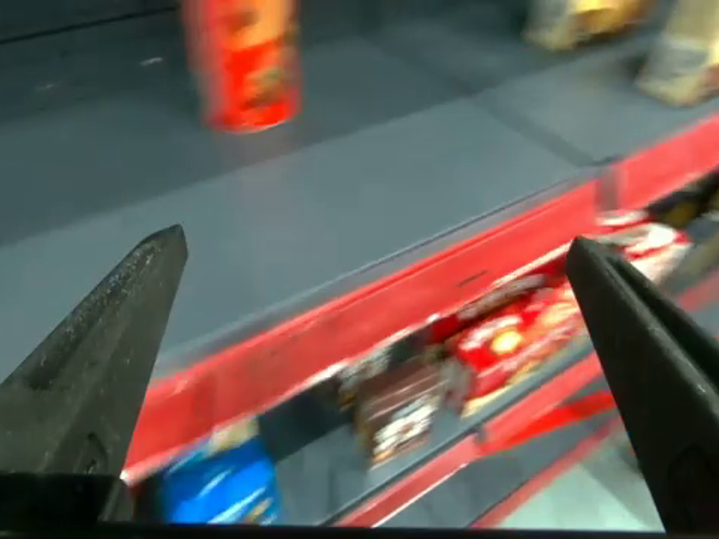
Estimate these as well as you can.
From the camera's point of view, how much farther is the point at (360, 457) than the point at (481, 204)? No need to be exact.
12 inches
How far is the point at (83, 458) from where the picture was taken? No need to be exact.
3 inches
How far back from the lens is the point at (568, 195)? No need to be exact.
13 inches
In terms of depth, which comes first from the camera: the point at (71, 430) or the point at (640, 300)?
The point at (71, 430)
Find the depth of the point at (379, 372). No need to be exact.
21 inches
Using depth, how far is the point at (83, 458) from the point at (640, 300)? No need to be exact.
4 inches
